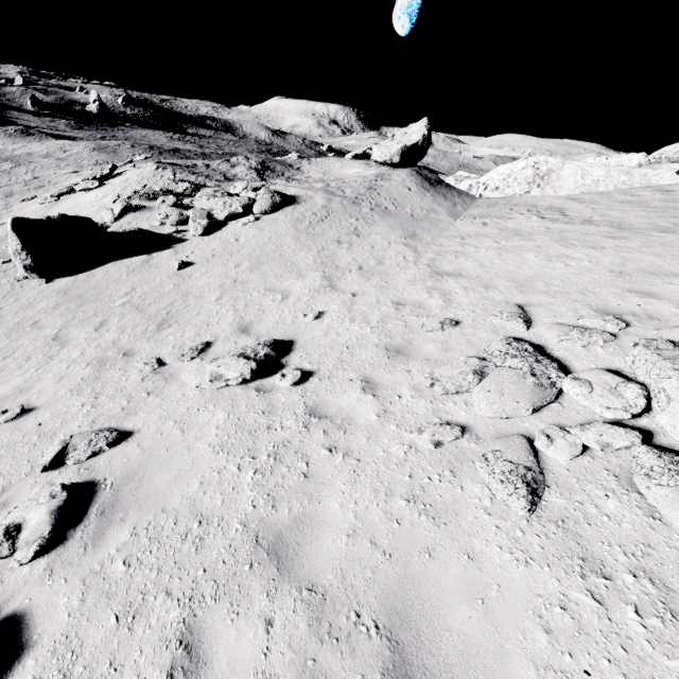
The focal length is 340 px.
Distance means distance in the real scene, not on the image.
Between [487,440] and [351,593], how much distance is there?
2.56 meters

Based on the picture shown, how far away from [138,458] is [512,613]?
539 centimetres

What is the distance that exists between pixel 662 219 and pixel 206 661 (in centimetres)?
1555

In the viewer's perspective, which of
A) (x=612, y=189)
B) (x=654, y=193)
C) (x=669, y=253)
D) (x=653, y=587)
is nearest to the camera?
(x=653, y=587)

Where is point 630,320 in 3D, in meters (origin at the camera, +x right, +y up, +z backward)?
(5.44, 0.35, -6.34)

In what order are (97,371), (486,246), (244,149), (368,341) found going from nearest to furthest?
(368,341), (97,371), (486,246), (244,149)

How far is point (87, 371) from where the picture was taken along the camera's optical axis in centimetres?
791

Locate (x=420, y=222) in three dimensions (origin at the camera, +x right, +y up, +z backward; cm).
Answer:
(356, 514, -1488)

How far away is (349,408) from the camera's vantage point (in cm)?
568

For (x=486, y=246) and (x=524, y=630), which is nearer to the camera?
(x=524, y=630)

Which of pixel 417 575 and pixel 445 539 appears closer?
pixel 417 575

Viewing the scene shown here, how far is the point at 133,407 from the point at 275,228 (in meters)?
10.2

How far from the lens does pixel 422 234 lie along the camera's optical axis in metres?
13.5

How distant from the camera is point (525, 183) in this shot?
1808cm

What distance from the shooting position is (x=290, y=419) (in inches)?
225

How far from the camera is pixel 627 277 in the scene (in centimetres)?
775

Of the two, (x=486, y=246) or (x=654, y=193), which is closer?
(x=486, y=246)

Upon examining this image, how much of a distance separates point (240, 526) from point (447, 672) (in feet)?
8.50

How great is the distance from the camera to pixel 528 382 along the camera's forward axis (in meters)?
5.14

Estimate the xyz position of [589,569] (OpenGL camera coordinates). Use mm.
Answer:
(2370, -2179, -3221)

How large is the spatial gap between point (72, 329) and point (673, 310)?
14.4 metres

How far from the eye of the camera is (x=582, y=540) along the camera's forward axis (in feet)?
11.3

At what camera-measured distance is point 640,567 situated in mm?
3164
